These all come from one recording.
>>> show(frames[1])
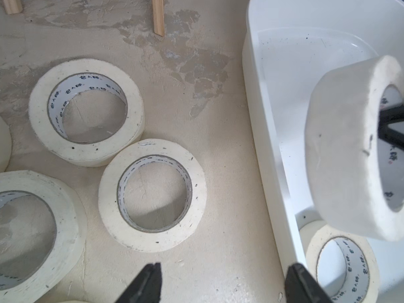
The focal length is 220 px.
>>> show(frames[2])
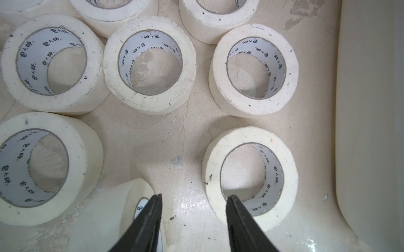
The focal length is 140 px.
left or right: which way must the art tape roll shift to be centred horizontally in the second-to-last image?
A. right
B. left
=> A
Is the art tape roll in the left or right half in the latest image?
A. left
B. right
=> A
